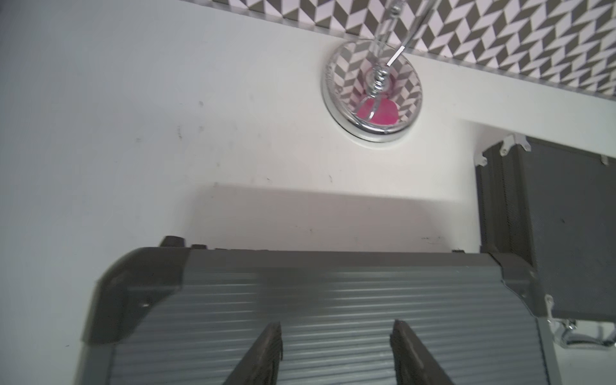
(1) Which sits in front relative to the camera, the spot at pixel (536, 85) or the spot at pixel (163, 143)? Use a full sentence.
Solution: The spot at pixel (536, 85) and the spot at pixel (163, 143) differ in depth, and the closer of them is the spot at pixel (163, 143).
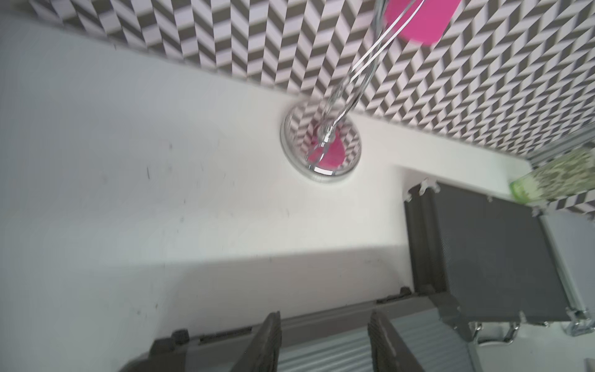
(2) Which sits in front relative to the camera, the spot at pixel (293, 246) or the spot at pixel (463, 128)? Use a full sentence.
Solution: The spot at pixel (293, 246) and the spot at pixel (463, 128) differ in depth, and the closer of them is the spot at pixel (293, 246).
